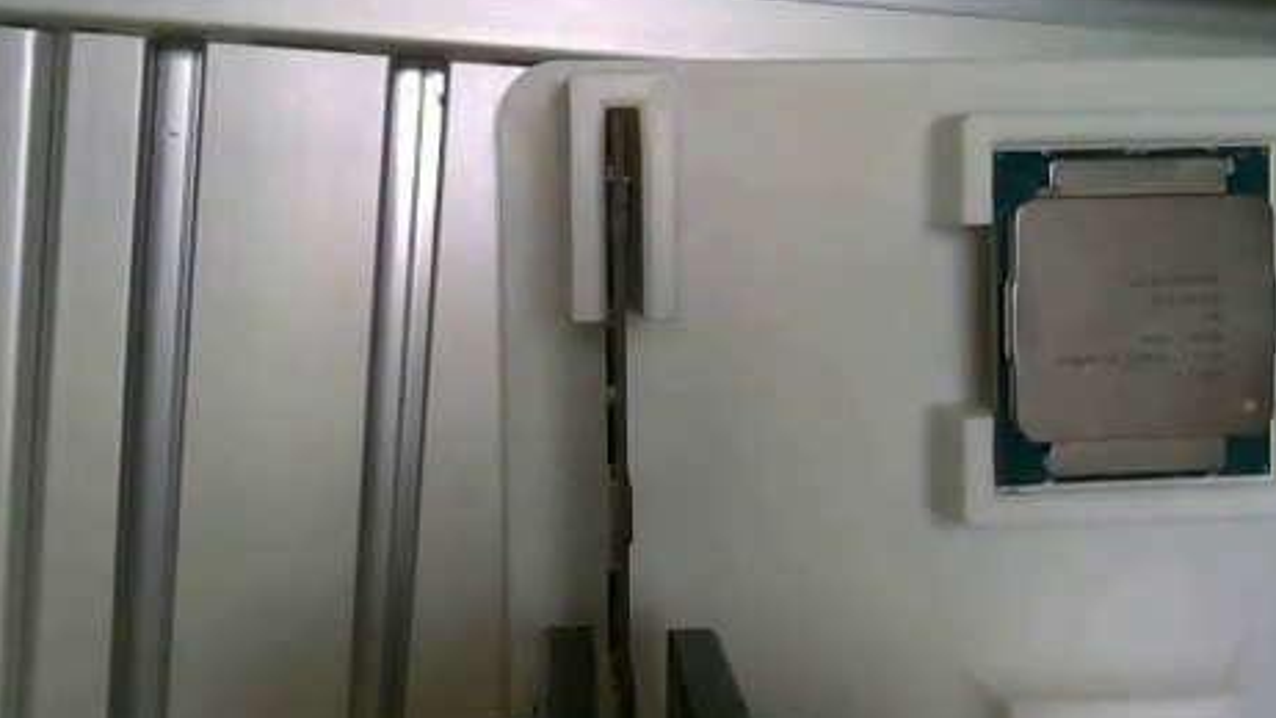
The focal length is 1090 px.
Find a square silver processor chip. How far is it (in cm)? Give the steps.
Location: (1142, 299)
Edge pixels: (1140, 197), (1144, 440)
Span in pixels = sqrt((1144 - 1140)**2 + (440 - 197)**2) = 243 px
Physical span ~ 3.8 cm
Depth = focal length * physical span / span in pixels = 1090 * 3.8 / 243 = 17.0 cm
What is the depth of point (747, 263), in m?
0.177
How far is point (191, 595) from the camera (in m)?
0.181
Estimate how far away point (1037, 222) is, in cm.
16.6
